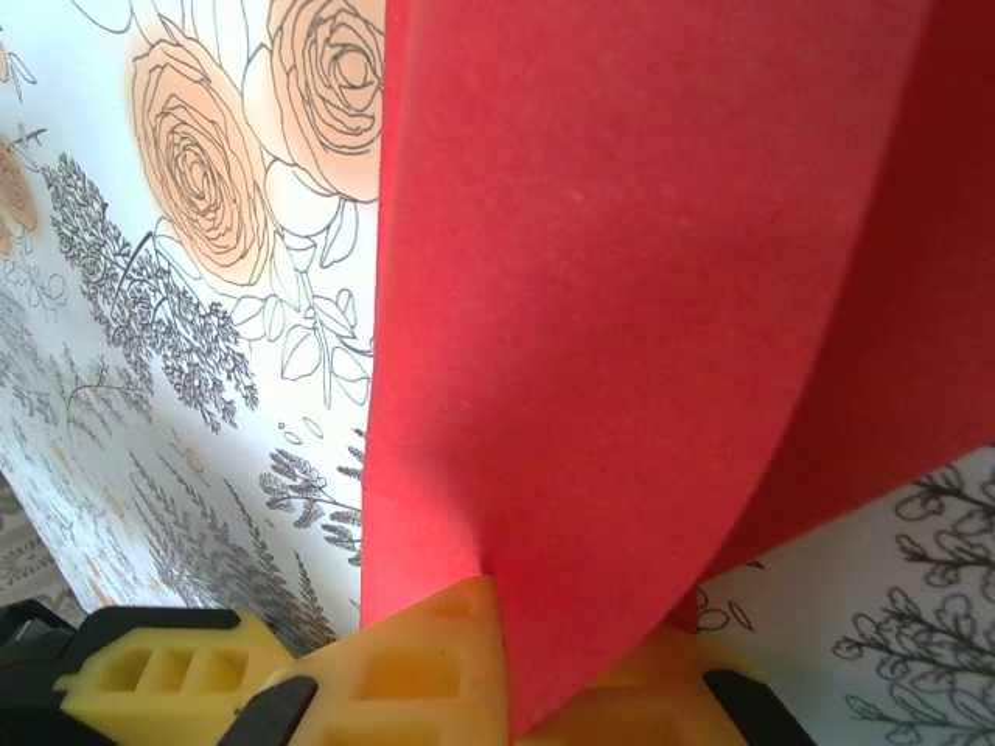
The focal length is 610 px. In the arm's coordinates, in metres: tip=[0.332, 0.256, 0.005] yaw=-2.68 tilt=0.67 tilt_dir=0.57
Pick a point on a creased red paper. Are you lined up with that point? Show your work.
Creased red paper: pixel (622, 311)
Where the gripper would land if lowered straight down: (509, 603)
Offset right in the image ≈ 0.017 m
Offset up in the image ≈ 0.055 m
Image right, in the arm's axes = (cos(yaw), sin(yaw)) = (cos(-2.68), sin(-2.68)) = (-0.895, -0.445)
Image up, in the arm's axes = (-sin(yaw), cos(yaw)) = (0.445, -0.895)
Move = offset right × image right + offset up × image up = 0.017 × (-0.895, -0.445) + 0.055 × (0.445, -0.895) = (0.009, -0.057) m
Goal = tip + move = (0.332, 0.256) + (0.009, -0.057) = (0.341, 0.199) m
Length of the move = √(0.009² + (-0.057)²) = 0.058 m
Lined up (within 0.02 m)? 0.058 ≥ 0.02, so no
